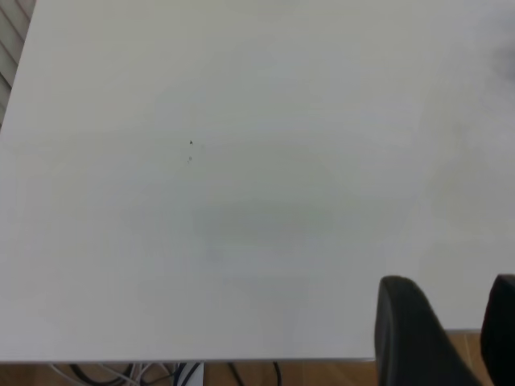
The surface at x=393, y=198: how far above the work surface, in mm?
0 millimeters
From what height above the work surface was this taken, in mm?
474 millimeters
